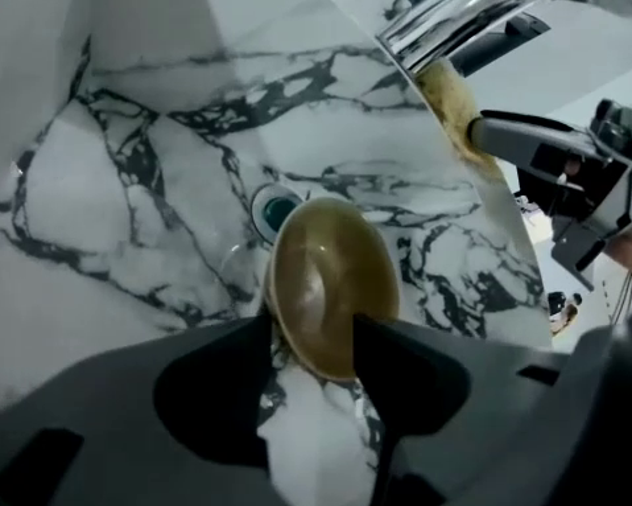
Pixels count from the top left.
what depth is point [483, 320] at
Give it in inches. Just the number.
6.9

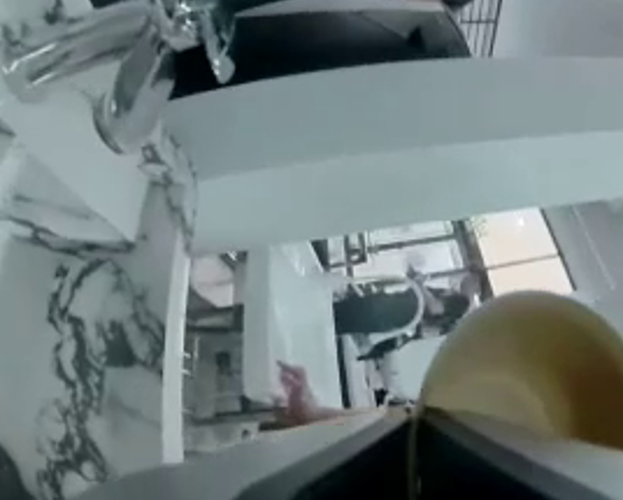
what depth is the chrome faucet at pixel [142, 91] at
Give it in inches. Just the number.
6.7

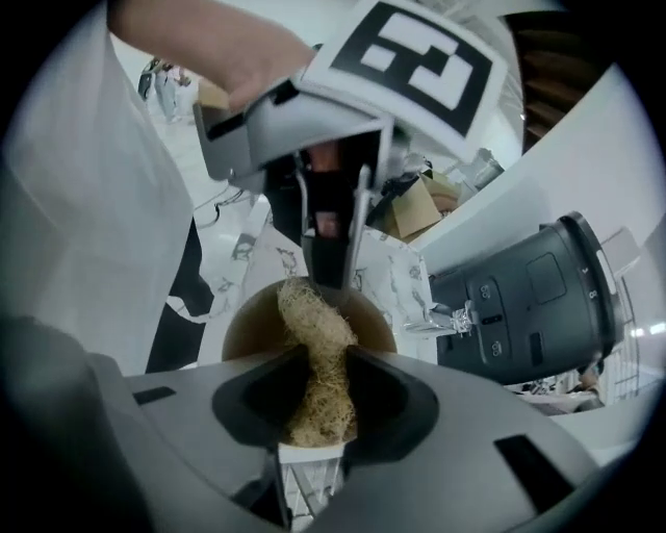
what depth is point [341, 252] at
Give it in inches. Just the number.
3.1

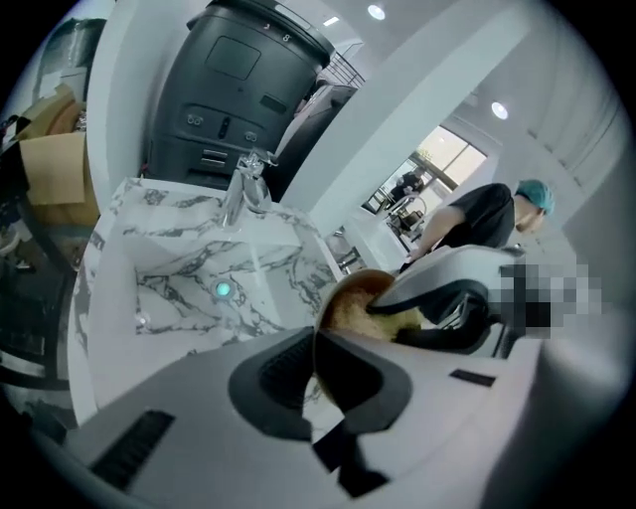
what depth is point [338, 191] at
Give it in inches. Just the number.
19.3

